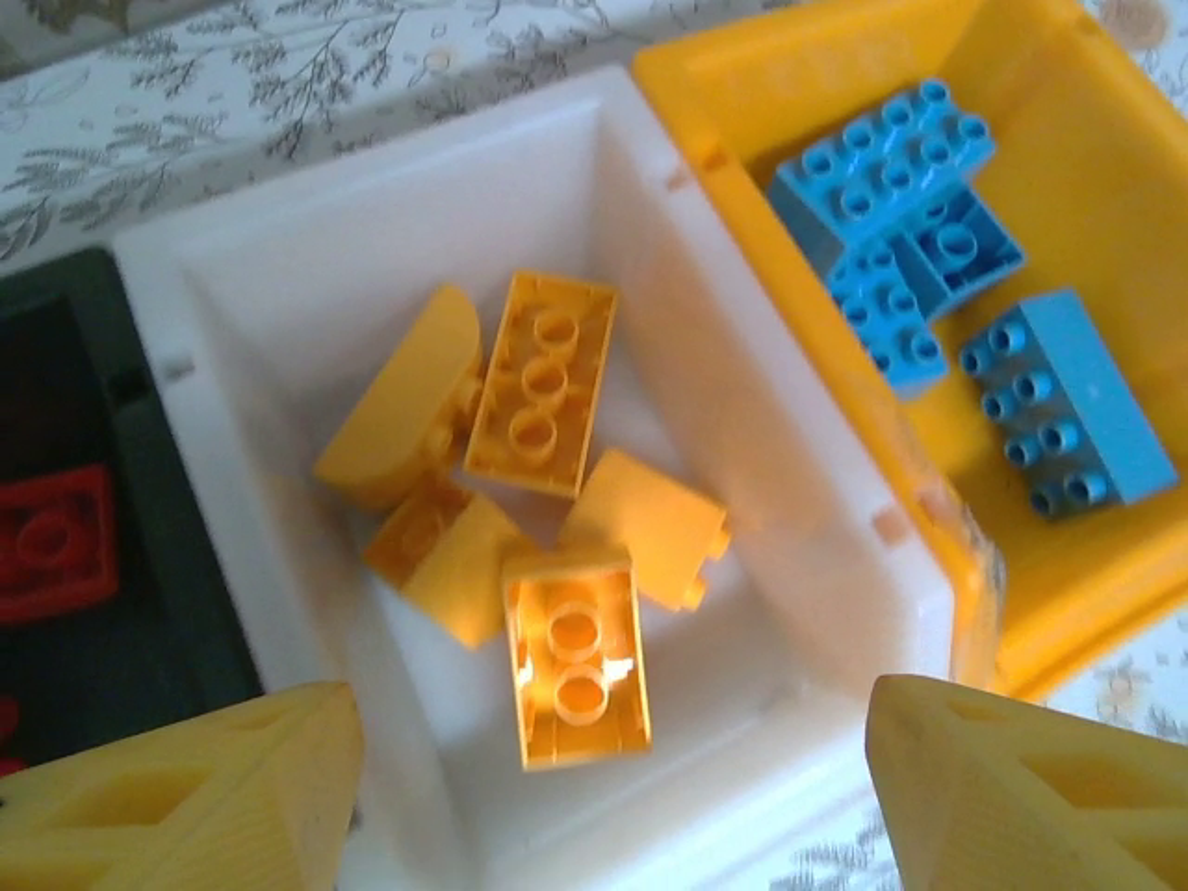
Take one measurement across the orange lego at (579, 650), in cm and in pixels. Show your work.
True size ≈ 3.0 cm
Edges: (511, 657), (639, 644)
Size in the image = √((639 − 511)² + (657 − 644)²) = 129 px
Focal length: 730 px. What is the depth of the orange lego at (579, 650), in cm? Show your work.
Depth = focal length × true size ÷ size in the image = 730 × 3.0 ÷ 129 = 17.0 cm
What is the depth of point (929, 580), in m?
0.137
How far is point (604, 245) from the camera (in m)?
0.208
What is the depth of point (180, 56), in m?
0.253
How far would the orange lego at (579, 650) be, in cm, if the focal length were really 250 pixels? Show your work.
Depth = focal length × true size ÷ size in the image = 250 × 3.0 ÷ 129 = 5.8 cm
